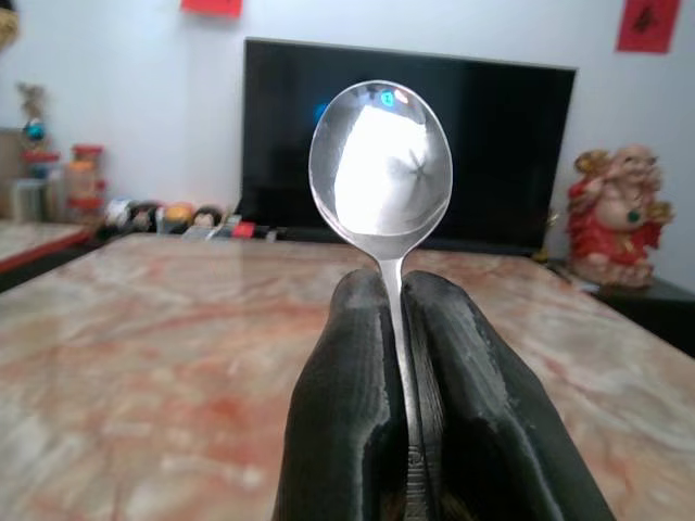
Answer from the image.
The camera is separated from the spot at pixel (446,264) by 34.5 in.
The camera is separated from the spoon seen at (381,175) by 4.8 in.
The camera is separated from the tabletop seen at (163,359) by 17.4 in.
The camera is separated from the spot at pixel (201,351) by 18.3 in.
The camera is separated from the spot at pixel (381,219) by 4.7 in.
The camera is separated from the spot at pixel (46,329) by 19.3 in.
